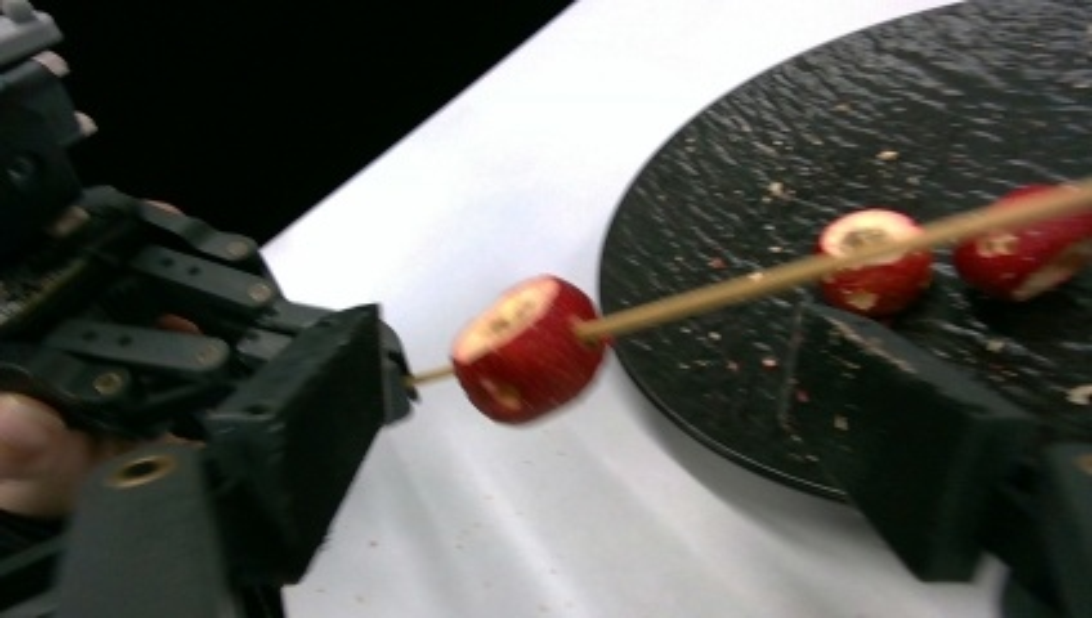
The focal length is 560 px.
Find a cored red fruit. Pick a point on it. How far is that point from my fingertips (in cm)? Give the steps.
Where the fingertips would meet: at (588, 351), depth ≈ 11.2 cm
Cored red fruit: at (524, 364), depth ≈ 10.5 cm
Ahead = object depth − fingertip depth = 10.5 − 11.2 = -0.7 cm
Right of the fingertips ≈ -1.3 cm
Down from the fingertips ≈ 0.2 cm
Total distance = √(ahead² + right² + down²) = √((-0.7)² + (-1.3)² + 0.2²) = 1.5 cm
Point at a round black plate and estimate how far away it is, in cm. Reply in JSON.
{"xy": [925, 114], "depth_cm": 20.0}
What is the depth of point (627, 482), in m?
0.178
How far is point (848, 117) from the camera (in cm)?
21.7
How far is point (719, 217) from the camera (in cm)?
21.9
